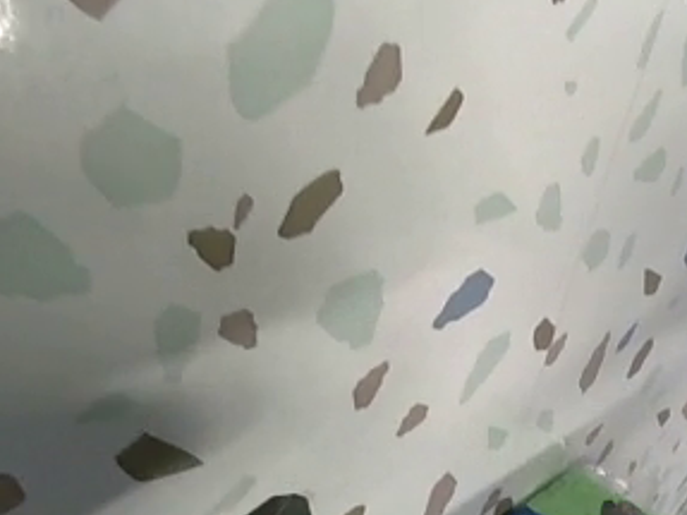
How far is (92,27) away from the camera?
4.45 inches

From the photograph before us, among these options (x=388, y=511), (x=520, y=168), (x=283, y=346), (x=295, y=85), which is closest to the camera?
(x=295, y=85)

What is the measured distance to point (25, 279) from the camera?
121 mm

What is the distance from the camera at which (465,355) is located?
21.3 centimetres

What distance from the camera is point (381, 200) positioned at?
16.5 centimetres

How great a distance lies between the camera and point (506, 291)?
213mm

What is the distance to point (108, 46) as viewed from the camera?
116 millimetres

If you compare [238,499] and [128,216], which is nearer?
[128,216]

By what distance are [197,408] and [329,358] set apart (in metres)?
0.03

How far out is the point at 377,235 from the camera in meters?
0.17

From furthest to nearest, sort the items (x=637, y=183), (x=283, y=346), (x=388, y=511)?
(x=637, y=183) > (x=388, y=511) > (x=283, y=346)

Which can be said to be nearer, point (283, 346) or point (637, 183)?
point (283, 346)

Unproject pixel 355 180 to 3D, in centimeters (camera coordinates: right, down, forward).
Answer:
(0.2, -1.2, 15.8)

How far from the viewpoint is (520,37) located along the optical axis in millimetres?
173

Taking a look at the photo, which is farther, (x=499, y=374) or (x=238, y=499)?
(x=499, y=374)

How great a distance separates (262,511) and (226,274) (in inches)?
1.41

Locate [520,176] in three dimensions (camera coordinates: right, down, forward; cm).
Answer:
(3.7, -1.7, 19.5)

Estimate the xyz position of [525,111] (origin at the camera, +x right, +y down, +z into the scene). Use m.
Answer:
(0.036, -0.029, 0.185)

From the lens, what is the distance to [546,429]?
0.897 feet

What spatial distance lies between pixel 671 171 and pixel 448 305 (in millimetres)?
96

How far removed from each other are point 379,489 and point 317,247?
0.256 ft

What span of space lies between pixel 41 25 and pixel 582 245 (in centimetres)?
15.5

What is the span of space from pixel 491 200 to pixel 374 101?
48 millimetres
